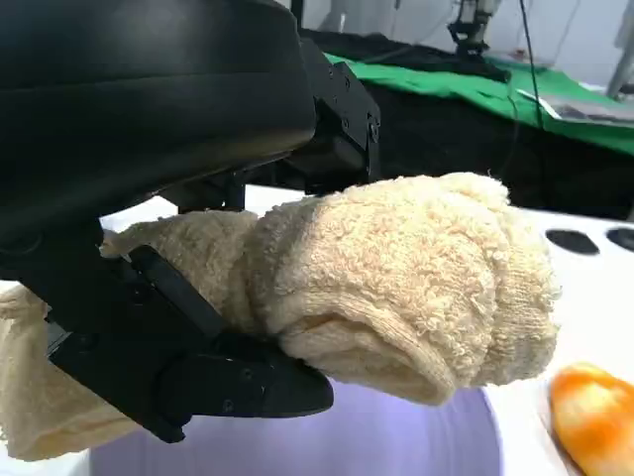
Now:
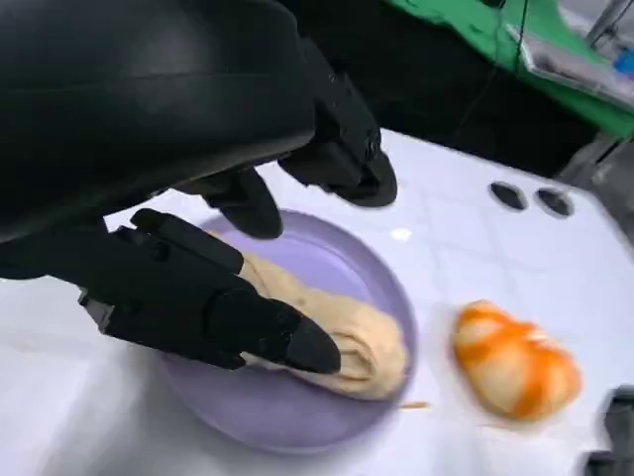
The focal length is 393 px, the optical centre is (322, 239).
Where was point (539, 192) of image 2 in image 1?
[609, 233]
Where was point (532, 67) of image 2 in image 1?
[557, 117]
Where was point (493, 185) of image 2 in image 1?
[550, 233]
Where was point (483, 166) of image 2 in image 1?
[536, 215]
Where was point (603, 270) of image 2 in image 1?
out of view
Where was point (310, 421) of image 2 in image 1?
out of view
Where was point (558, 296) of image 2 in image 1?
out of view
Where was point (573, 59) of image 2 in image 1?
[599, 107]
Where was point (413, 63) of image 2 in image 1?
[430, 138]
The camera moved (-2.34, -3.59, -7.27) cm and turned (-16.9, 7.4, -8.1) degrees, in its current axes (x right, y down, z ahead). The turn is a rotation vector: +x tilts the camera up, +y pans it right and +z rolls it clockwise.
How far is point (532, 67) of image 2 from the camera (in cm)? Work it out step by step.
In image 1: (557, 117)
Lens distortion: small
Without the rotation = (557, 117) rotated by (16.9, -7.4, 8.1) degrees = (541, 24)
Disparity in y = 24 - 67 = -43 px
Pixels from centre = 24 - 239 = -215 px
Depth = (focal length · move down - pixels from centre · move ahead) / disparity = (393 · (-3.59) - (-215) · (-7.27)) / (-43) = (-1410.87 - 1563.05) / (-43) = -2973.92 / (-43) = 69.2 cm
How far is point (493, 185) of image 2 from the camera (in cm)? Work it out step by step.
In image 1: (550, 233)
Lens distortion: small
Without the rotation = (550, 233) rotated by (16.9, -7.4, 8.1) degrees = (500, 146)
Disparity in y = 146 - 185 = -39 px
Pixels from centre = 146 - 239 = -93 px
Depth = (focal length · move down - pixels from centre · move ahead) / disparity = (393 · (-3.59) - (-93) · (-7.27)) / (-39) = (-1410.87 - 676.11) / (-39) = -2086.98 / (-39) = 53.5 cm
